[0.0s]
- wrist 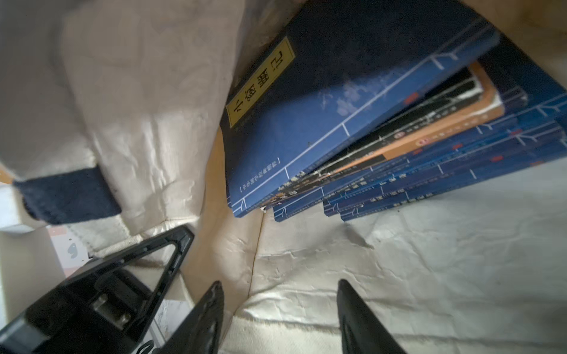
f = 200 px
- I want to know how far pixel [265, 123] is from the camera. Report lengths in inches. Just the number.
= 7.0
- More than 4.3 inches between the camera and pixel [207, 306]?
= No.
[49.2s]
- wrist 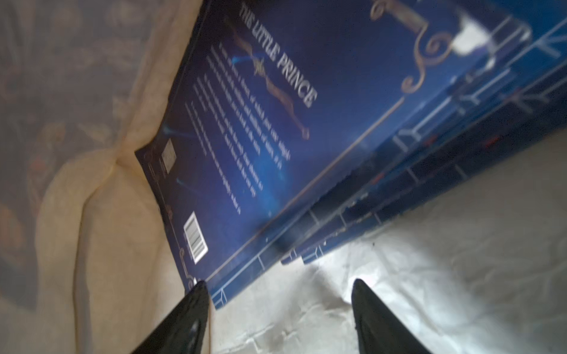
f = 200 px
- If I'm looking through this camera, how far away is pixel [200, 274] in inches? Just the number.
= 6.0
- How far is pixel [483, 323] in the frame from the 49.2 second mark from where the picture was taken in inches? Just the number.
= 3.9
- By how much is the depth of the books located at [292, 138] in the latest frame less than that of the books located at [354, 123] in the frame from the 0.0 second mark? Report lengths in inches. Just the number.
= 0.8
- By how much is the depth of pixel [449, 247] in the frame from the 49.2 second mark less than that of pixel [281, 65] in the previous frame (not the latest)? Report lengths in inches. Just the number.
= 2.8
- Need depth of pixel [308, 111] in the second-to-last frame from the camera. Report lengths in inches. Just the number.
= 5.9
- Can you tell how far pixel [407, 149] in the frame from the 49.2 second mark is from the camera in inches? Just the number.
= 3.1
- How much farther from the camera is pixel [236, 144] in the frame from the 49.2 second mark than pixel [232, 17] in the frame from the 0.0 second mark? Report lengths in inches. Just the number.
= 1.5
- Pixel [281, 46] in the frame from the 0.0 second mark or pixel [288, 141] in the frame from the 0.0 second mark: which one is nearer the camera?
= pixel [288, 141] in the frame from the 0.0 second mark
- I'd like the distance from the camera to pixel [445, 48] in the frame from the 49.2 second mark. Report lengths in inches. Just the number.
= 2.6
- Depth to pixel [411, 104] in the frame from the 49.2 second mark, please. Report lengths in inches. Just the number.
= 2.9
